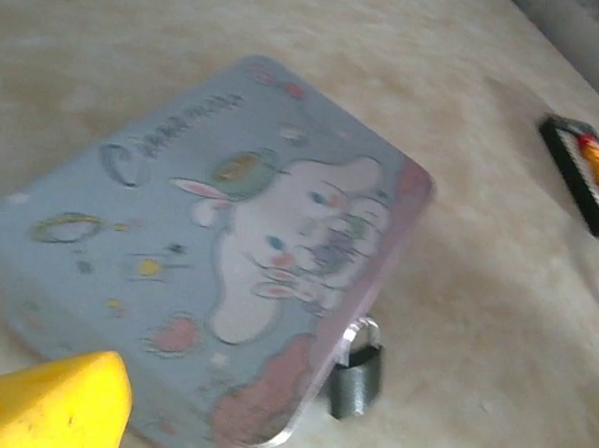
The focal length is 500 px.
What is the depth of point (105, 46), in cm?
34.3
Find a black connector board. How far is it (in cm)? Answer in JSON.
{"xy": [572, 141], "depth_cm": 50.1}
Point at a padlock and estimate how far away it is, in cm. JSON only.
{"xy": [354, 380], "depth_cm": 24.2}
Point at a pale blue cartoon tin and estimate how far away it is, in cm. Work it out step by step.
Location: (212, 245)
Endpoints: (81, 155), (338, 343)
Size in the image = √((338 − 81)² + (343 − 155)²) = 318 px
Real size ≈ 12.6 cm
Distance from the camera = focal length × real size ÷ size in the image = 500 × 12.6 ÷ 318 = 19.8 cm
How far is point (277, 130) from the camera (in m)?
0.253
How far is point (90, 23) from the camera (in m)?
0.351
